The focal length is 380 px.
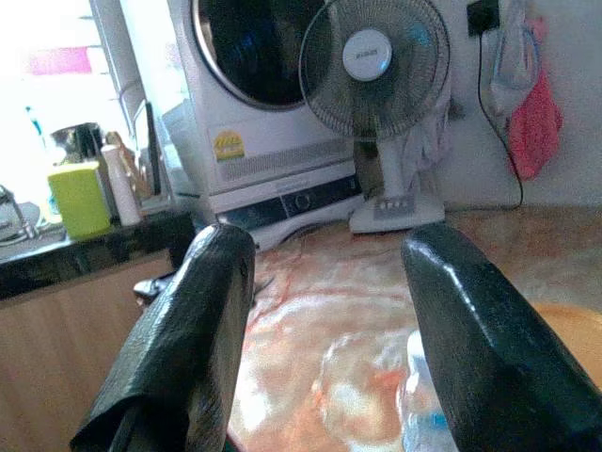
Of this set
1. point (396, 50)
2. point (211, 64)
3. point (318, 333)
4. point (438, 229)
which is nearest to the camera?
point (438, 229)

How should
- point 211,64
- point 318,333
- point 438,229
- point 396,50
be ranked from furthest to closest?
point 211,64 → point 396,50 → point 318,333 → point 438,229

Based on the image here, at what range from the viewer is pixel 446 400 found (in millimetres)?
79

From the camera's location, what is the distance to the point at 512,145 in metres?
0.92

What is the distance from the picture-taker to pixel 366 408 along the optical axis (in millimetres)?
353

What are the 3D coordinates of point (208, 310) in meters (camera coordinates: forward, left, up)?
(0.066, 0.016, -0.015)

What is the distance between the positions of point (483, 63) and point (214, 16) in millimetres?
704

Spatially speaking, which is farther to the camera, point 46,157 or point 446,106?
point 46,157

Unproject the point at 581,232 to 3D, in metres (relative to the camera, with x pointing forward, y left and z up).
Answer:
(0.667, -0.502, -0.016)

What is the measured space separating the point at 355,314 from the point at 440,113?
0.76 meters

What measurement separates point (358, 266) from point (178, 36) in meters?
0.76

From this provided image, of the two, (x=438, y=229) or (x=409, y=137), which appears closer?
(x=438, y=229)

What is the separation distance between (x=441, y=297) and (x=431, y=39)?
897 mm

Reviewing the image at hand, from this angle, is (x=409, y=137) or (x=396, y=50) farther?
(x=409, y=137)

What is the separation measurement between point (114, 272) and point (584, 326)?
1.04m

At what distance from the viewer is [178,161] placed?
1.24 meters

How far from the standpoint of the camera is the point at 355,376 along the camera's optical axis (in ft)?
1.32

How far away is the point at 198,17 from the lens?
3.283 ft

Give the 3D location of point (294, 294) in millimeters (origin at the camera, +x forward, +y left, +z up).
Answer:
(649, 7, -120)

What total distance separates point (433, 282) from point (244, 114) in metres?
1.05

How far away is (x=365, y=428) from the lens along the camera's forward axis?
329mm

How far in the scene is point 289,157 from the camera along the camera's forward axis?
1149 mm

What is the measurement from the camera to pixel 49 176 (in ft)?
3.32
